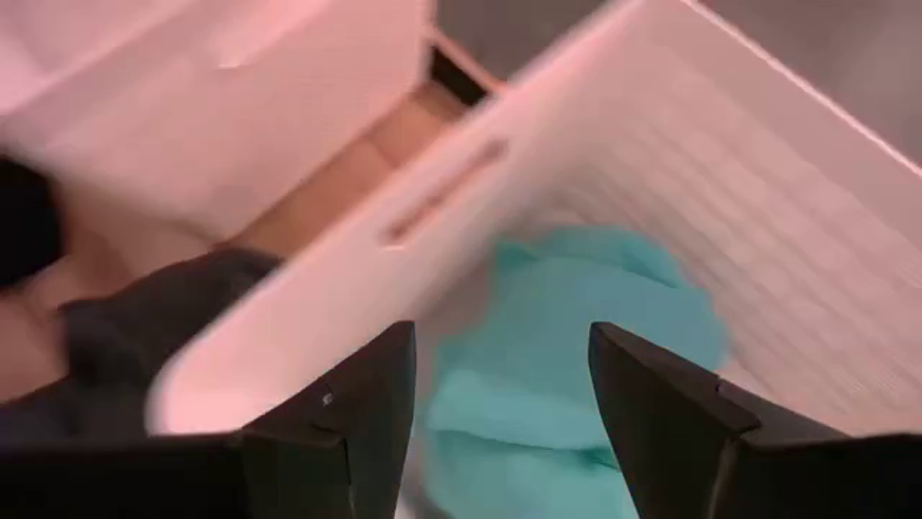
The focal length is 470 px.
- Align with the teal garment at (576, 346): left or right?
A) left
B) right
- B)
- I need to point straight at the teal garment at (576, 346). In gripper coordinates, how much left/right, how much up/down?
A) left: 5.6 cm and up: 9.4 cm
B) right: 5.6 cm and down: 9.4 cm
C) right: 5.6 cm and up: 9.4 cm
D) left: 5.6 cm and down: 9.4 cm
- B)
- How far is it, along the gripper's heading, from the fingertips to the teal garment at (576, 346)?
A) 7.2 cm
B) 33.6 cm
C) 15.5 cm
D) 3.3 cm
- C)
